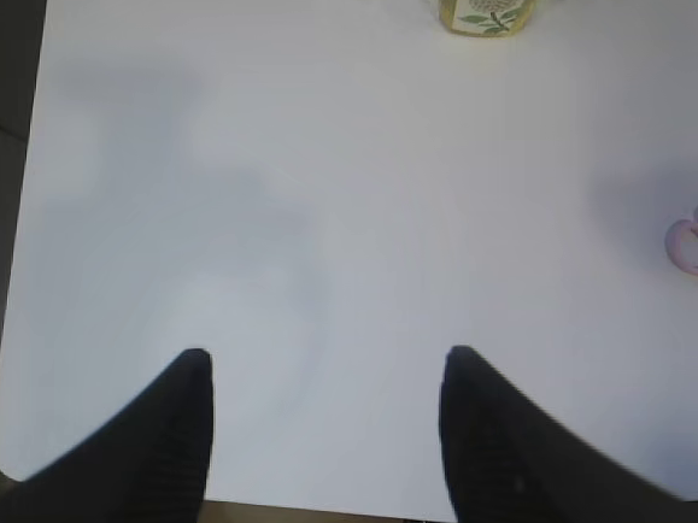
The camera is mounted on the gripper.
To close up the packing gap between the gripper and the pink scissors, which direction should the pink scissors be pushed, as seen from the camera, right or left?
left
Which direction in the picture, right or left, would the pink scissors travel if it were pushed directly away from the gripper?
right
